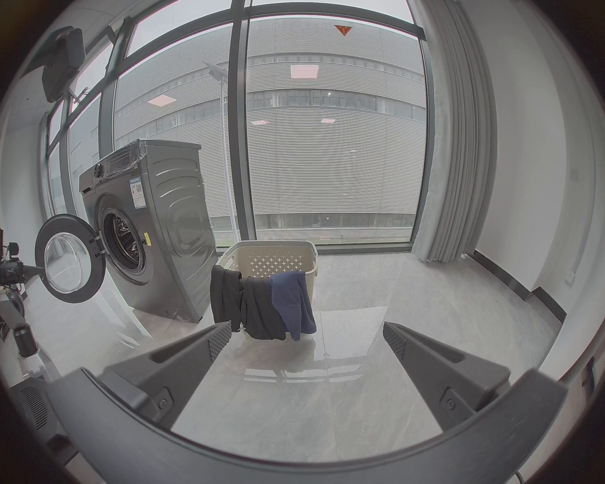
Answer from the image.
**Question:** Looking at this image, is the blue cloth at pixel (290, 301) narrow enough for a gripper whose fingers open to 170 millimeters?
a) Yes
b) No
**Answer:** a)

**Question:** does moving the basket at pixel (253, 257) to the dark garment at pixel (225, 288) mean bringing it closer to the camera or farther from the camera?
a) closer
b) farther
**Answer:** a)

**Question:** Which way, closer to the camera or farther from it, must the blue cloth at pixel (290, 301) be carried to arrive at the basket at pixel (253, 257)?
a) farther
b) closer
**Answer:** a)

